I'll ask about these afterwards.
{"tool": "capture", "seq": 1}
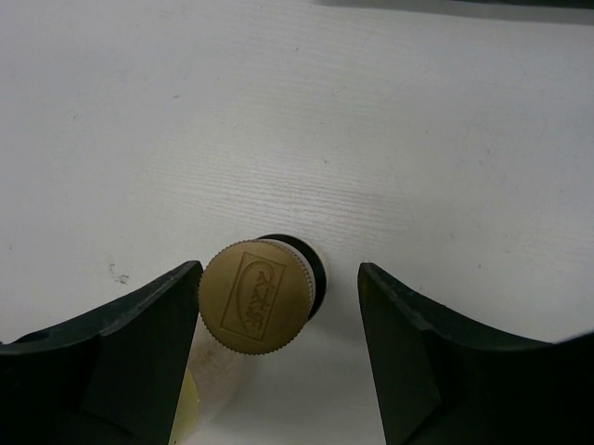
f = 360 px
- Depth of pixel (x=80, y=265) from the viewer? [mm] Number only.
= 244
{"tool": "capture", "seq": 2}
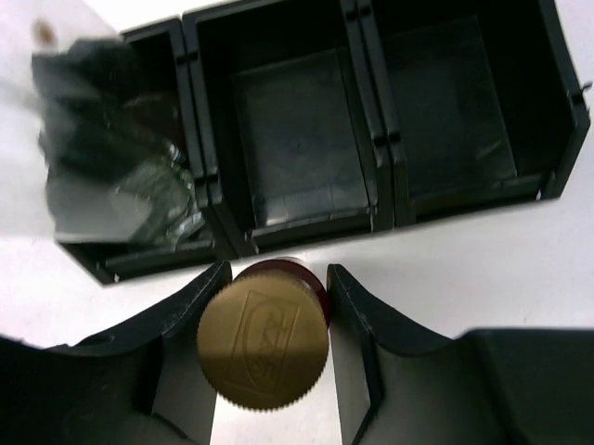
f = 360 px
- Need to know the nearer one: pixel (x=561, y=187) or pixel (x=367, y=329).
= pixel (x=367, y=329)
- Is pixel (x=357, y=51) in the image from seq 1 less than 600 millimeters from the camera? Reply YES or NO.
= YES
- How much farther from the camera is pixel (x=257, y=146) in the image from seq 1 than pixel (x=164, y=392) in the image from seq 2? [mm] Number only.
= 170
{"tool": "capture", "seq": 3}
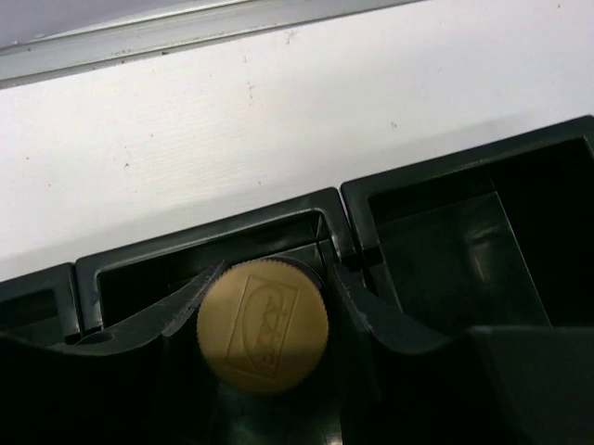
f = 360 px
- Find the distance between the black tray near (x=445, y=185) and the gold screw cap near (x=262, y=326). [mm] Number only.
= 129
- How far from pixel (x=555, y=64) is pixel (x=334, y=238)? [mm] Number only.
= 225
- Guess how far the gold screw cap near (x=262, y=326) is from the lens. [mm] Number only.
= 78
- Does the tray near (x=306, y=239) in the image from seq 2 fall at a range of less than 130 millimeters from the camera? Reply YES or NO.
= NO
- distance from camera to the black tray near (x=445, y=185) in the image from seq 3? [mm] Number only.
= 171
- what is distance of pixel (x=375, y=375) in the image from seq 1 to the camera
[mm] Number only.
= 123
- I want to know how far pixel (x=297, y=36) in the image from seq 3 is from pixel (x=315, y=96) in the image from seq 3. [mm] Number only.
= 51
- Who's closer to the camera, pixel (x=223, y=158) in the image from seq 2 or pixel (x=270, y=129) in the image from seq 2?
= pixel (x=223, y=158) in the image from seq 2
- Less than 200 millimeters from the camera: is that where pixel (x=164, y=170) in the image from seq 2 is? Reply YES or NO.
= NO
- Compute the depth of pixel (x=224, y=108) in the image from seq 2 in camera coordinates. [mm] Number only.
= 287
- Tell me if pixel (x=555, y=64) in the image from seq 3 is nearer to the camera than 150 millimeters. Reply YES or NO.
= NO
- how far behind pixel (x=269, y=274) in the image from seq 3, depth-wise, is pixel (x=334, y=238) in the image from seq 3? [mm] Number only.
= 75
